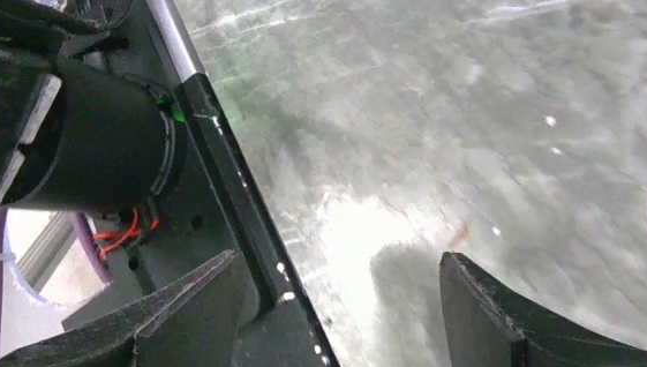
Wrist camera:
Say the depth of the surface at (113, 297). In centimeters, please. It's roughly 24.7 centimeters from the lens.
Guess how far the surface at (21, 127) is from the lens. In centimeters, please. Depth: 15.6 centimeters.
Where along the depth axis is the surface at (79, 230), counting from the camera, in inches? Depth: 10.1 inches.
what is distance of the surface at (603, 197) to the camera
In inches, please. The surface at (603, 197) sits about 6.5 inches away.
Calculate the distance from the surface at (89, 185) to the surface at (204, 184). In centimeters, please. Best guess: 4.5 centimeters.
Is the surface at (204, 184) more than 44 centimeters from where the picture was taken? no
